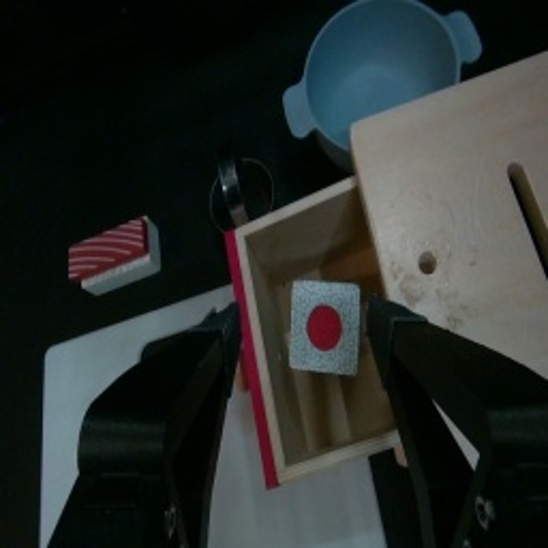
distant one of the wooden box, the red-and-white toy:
red-and-white toy
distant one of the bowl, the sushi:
bowl
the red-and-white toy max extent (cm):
8.8
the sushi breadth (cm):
3.7
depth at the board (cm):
31.5
